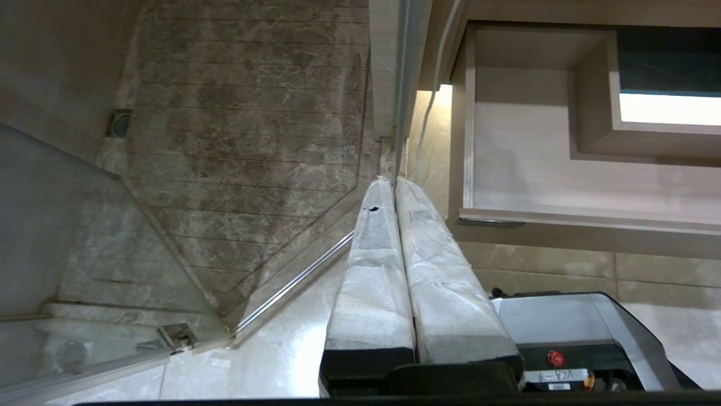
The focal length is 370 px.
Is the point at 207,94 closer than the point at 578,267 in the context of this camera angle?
No

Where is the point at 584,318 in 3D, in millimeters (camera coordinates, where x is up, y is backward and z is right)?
(-209, -710, 438)

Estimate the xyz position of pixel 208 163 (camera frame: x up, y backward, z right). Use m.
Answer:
(0.141, -1.076, -0.444)

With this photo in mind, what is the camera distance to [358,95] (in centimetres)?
110.3

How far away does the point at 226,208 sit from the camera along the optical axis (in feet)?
3.402

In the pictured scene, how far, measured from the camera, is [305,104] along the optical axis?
3.621 feet

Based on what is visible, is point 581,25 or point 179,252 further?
point 179,252

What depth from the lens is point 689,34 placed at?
0.778 meters

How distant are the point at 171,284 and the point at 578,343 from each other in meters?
0.965

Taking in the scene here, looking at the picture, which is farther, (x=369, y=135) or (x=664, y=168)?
(x=369, y=135)

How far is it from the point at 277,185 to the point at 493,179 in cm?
58.0

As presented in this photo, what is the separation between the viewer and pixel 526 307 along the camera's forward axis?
0.727 metres

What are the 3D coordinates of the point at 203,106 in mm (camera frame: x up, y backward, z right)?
(323, -1127, -481)

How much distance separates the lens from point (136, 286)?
0.988m

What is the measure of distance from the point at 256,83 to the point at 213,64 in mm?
167

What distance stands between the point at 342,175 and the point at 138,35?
86.3cm

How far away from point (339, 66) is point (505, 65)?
1.691ft

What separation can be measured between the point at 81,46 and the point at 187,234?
0.618m

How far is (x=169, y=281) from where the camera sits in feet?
3.240

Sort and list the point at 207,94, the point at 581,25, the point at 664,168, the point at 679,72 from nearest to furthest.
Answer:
1. the point at 581,25
2. the point at 664,168
3. the point at 679,72
4. the point at 207,94

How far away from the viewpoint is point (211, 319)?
0.918 m

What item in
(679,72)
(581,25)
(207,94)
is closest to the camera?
(581,25)

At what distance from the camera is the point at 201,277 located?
0.993 metres
